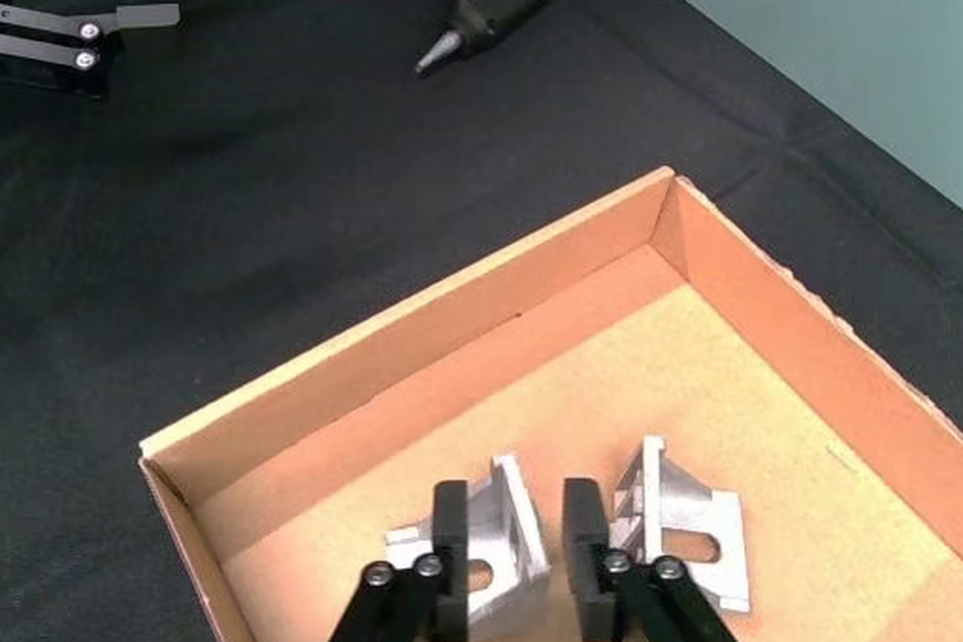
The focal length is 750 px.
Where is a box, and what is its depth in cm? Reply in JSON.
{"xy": [907, 569], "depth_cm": 22.9}
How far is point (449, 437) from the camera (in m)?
0.247
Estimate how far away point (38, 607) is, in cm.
21.1
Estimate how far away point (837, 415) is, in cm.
25.1
